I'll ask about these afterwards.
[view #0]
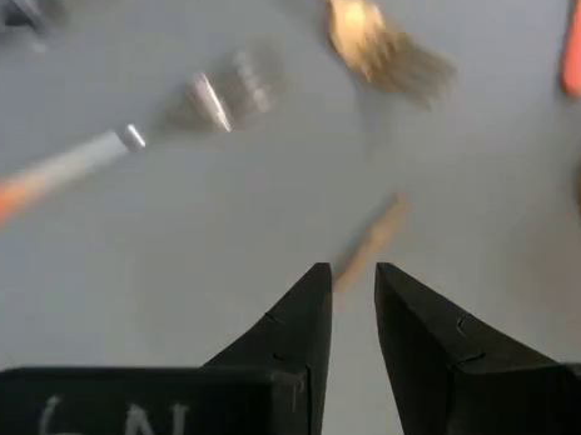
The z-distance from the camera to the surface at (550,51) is nineteen centimetres.
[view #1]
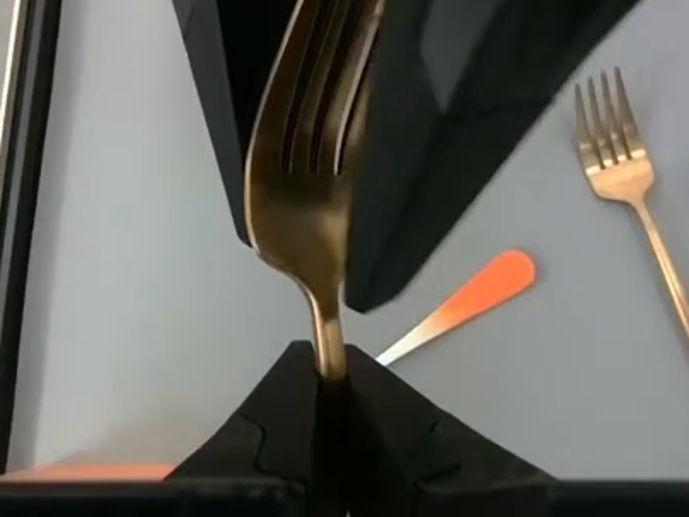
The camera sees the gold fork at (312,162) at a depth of nine centimetres.
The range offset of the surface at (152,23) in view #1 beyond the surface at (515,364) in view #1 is five centimetres.
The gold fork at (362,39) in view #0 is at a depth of eighteen centimetres.
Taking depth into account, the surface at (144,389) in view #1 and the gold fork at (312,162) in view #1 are twenty-six centimetres apart.
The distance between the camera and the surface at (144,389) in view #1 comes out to thirty-one centimetres.
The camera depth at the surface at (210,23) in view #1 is eight centimetres.
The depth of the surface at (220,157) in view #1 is nine centimetres.
